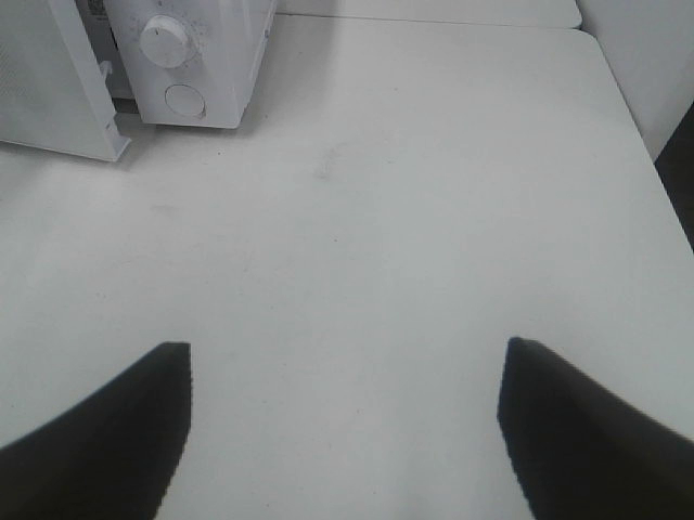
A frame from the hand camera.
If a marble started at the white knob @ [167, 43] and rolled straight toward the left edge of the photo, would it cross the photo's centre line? No
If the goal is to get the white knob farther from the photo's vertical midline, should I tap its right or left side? Right
